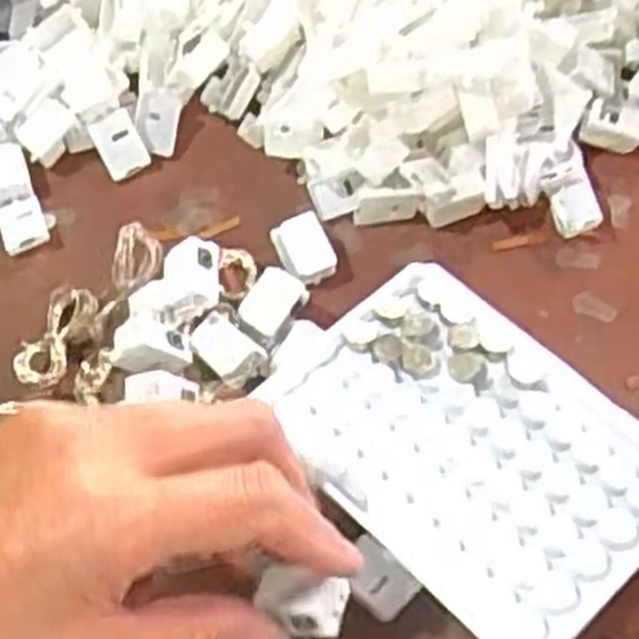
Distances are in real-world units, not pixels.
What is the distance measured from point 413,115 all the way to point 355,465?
0.535 ft

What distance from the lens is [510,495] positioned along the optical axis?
1.081 ft

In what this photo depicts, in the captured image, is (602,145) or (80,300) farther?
(602,145)

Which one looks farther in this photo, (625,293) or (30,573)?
(625,293)

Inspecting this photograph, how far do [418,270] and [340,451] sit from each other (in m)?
0.08

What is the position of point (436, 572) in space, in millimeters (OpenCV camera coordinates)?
(39, 83, 315)

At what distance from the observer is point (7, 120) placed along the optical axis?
43.2cm

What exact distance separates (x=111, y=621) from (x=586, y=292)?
0.25 m

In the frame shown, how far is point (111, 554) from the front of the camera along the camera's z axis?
0.804 feet

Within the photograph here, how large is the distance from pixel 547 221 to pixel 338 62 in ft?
0.37

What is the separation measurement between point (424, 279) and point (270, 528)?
0.474 feet

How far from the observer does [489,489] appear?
33.0 cm

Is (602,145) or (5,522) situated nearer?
(5,522)

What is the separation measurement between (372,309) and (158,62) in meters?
0.17

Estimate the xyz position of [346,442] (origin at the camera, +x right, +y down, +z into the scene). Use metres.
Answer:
(0.009, 0.043, 0.337)

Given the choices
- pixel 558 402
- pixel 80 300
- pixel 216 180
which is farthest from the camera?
pixel 216 180

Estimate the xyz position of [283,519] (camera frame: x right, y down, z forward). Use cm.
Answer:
(-1.0, 5.5, 26.1)

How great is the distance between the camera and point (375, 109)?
429 millimetres

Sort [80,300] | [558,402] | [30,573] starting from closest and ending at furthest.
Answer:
[30,573], [558,402], [80,300]

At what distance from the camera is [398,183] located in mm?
429

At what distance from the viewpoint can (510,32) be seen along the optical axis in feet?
1.45

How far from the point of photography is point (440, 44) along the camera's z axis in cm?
42.6

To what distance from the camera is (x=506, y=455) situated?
0.34m
